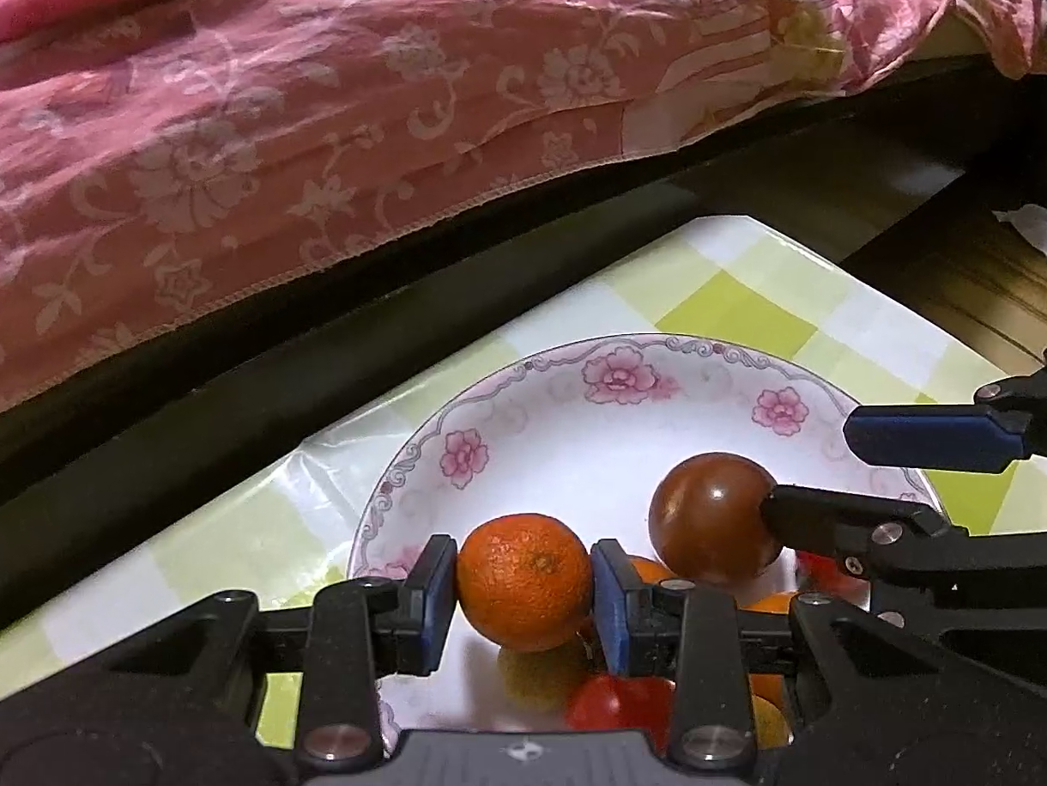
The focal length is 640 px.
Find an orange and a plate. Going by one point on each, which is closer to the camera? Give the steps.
Orange: pixel (525, 584), depth ≈ 13.4 cm
Plate: pixel (572, 432), depth ≈ 22.6 cm
Compare the depths: 13.4 < 22.6
Closer: orange
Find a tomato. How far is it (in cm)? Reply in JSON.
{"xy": [606, 703], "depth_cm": 14.1}
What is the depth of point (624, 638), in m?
0.103
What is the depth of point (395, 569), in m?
0.182
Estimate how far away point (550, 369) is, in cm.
22.6
